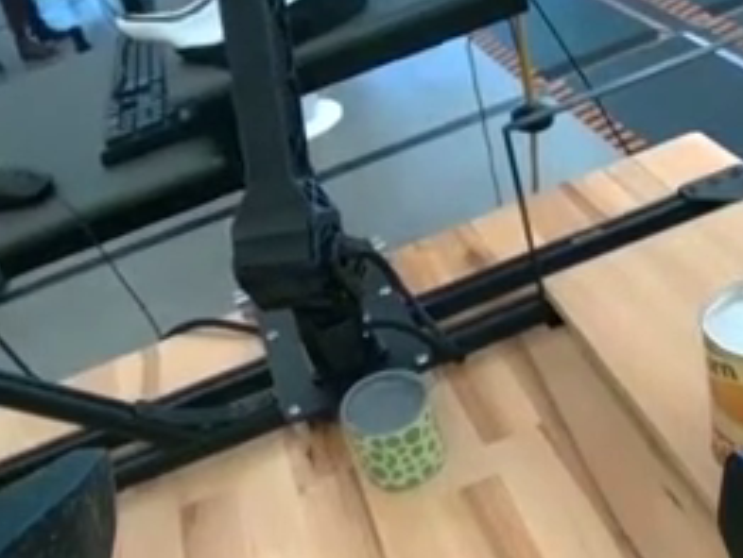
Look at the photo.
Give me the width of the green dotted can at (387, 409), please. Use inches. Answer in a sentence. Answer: The breadth of the green dotted can at (387, 409) is about 2.4 inches.
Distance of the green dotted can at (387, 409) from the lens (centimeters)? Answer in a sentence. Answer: In camera coordinates, the green dotted can at (387, 409) has a depth of 64.4 centimeters.
